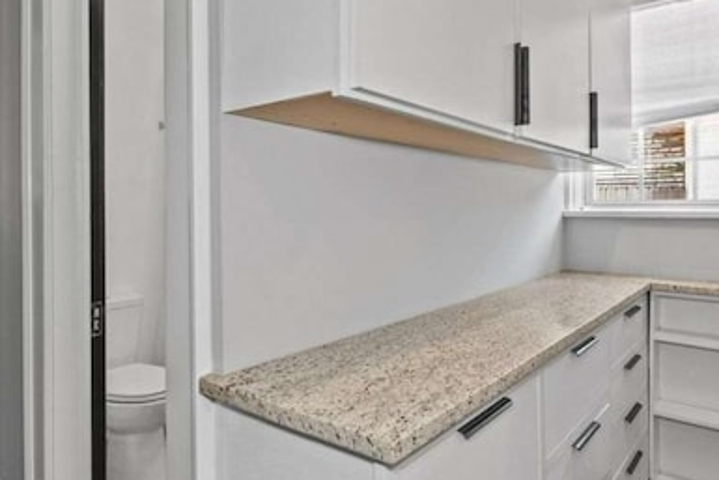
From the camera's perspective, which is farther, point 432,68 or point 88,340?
point 88,340

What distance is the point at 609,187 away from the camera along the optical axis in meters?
2.73

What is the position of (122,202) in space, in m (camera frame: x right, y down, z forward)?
(-1.21, -0.20, 2.77)

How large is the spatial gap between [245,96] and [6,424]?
169 centimetres

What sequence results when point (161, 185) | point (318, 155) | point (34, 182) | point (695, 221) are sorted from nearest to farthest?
point (318, 155) → point (34, 182) → point (695, 221) → point (161, 185)

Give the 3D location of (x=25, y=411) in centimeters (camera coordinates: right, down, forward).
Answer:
(-103, 53, 173)

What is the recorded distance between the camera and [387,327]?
60.7 inches

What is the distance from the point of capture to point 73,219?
165 cm

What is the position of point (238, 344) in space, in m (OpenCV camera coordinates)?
(-0.25, 0.22, 1.14)

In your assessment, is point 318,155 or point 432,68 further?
point 318,155

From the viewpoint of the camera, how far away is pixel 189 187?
1.11 metres

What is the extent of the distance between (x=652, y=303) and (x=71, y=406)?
228cm

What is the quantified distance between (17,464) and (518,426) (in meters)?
1.72

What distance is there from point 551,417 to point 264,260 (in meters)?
0.81

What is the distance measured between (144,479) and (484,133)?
1993mm

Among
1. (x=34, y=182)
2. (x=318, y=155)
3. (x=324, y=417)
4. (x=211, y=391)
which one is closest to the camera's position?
(x=324, y=417)

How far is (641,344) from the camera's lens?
7.25 ft

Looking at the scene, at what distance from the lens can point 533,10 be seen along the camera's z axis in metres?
1.54

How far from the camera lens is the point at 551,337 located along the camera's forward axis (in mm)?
1381

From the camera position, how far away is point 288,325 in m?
1.25

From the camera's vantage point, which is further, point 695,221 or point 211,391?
point 695,221

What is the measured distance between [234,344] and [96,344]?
864 mm

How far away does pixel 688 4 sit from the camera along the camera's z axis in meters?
2.37
